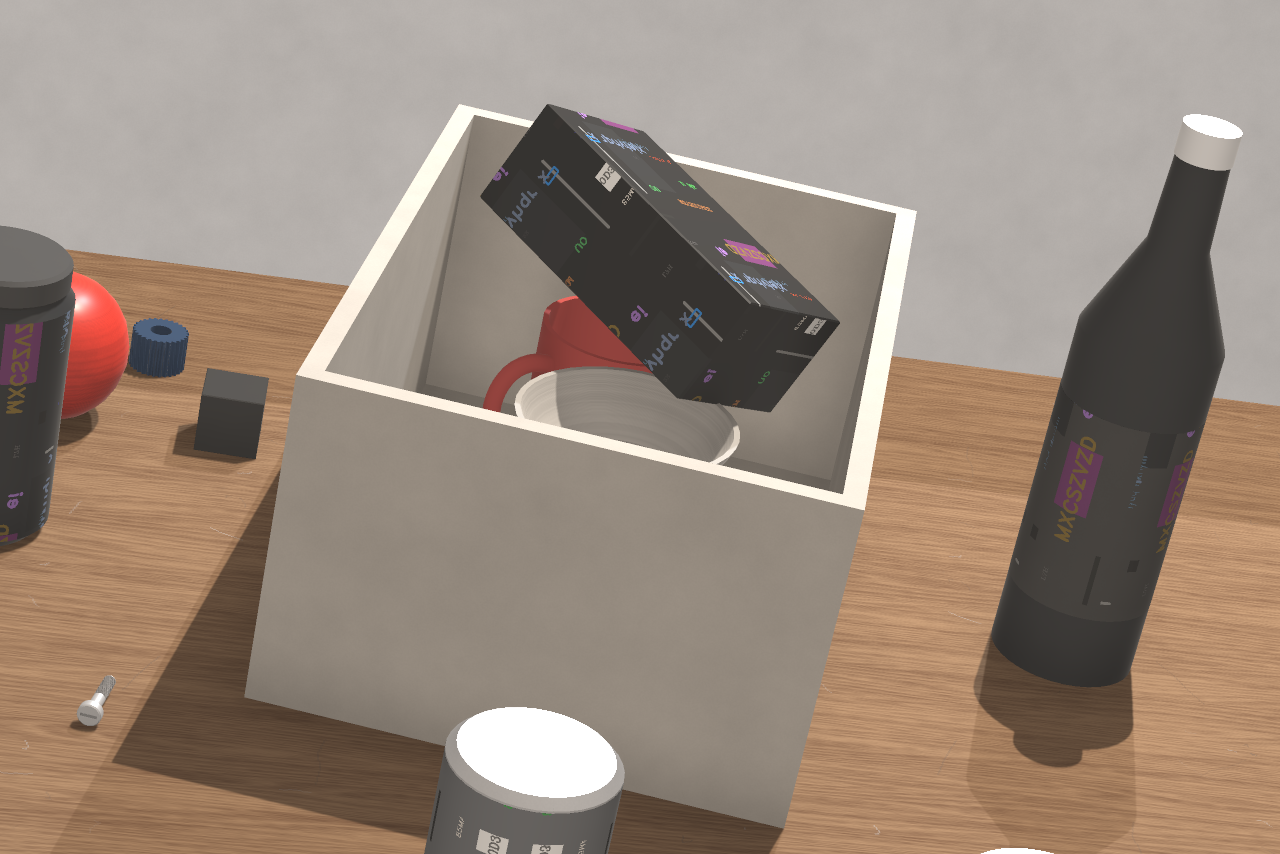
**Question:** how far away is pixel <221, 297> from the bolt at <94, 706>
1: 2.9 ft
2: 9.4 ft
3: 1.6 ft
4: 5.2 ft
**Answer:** 3

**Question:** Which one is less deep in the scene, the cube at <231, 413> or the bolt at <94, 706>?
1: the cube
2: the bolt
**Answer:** 2

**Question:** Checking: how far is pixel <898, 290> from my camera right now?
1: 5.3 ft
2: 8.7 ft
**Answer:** 1

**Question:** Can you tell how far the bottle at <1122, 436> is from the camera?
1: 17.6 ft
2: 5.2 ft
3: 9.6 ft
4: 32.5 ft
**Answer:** 2

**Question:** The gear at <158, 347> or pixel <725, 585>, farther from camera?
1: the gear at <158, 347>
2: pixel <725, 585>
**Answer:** 1

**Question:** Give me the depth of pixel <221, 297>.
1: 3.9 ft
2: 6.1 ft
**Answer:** 2

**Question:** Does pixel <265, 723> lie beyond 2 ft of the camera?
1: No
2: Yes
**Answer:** 2

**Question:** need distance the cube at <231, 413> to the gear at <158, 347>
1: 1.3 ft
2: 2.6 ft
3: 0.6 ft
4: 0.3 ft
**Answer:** 4

